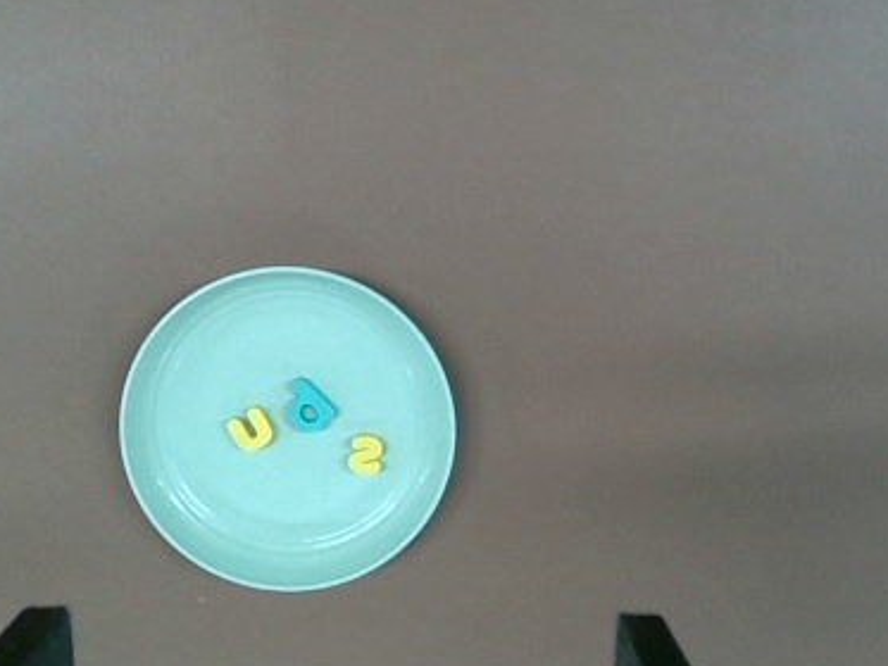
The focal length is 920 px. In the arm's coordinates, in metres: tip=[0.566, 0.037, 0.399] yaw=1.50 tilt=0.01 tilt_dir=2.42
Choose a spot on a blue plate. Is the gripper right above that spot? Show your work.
Blue plate: pixel (294, 514)
Spot straight below the gripper: (385, 328)
Offset right in the picture ≈ -0.059 m
Offset up in the picture ≈ -0.117 m
Picture right, in the arm's axes = (cos(yaw), sin(yaw)) = (cos(1.50), sin(1.50)) = (0.071, 0.997)
Picture up, in the arm's axes = (-sin(yaw), cos(yaw)) = (-0.997, 0.071)
Move = offset right × picture right + offset up × picture up = -0.059 × (0.071, 0.997) + (-0.117) × (-0.997, 0.071) = (0.112, -0.067) m
Goal = tip + move = (0.566, 0.037) + (0.112, -0.067) = (0.678, -0.030) m
Length of the move = √(0.112² + (-0.067)²) = 0.131 m
Lined up (within 0.02 m)? 0.131 ≥ 0.02, so no
